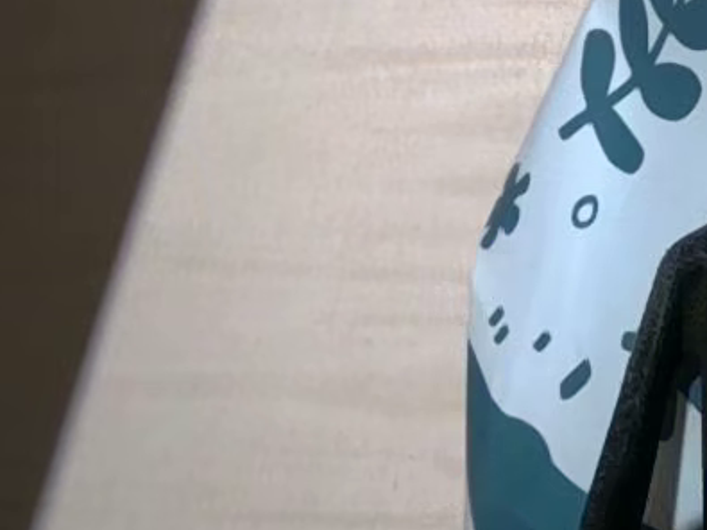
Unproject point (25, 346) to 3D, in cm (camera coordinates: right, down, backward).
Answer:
(-6.0, 1.6, -24.6)

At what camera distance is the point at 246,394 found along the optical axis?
22.8 cm

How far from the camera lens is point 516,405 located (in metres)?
0.18

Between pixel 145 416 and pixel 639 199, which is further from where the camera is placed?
pixel 145 416

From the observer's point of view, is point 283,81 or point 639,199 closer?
point 639,199

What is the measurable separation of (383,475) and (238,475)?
27mm

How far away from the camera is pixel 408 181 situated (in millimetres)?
230

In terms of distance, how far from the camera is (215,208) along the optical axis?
0.24 meters

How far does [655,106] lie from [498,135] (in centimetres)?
7.2

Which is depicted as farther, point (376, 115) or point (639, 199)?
point (376, 115)

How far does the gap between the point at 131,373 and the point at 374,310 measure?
0.157 ft

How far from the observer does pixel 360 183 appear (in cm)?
23.4

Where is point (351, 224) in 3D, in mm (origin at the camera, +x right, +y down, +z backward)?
(1, -8, -232)

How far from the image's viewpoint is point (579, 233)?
0.17m

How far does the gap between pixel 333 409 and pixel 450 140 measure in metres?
0.06

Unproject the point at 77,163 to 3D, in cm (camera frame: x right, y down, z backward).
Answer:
(-5.3, -2.0, -25.5)

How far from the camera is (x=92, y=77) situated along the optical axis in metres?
0.26

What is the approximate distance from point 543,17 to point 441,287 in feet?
0.19

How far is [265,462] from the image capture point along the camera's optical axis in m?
0.22

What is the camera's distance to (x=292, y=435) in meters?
0.22

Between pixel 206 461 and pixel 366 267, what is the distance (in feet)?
0.15
